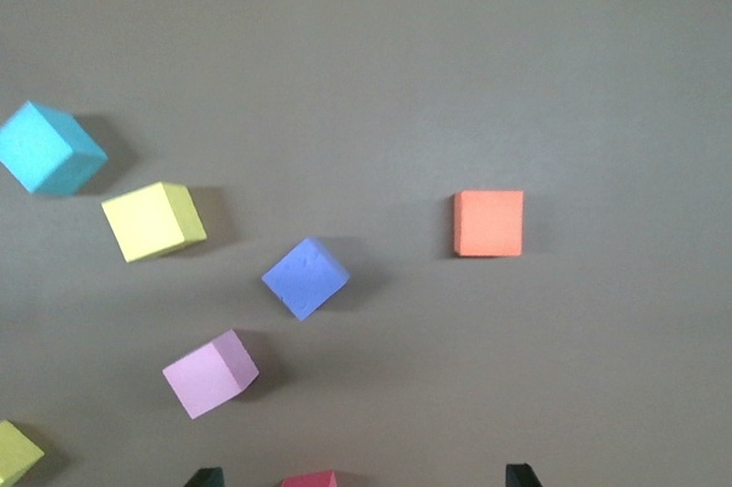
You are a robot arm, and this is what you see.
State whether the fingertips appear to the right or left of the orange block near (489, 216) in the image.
left

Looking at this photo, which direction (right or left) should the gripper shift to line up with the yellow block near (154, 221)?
left

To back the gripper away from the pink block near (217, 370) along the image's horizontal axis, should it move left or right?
right

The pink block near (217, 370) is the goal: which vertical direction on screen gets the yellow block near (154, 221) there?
down

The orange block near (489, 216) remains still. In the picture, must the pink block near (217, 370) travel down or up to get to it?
up

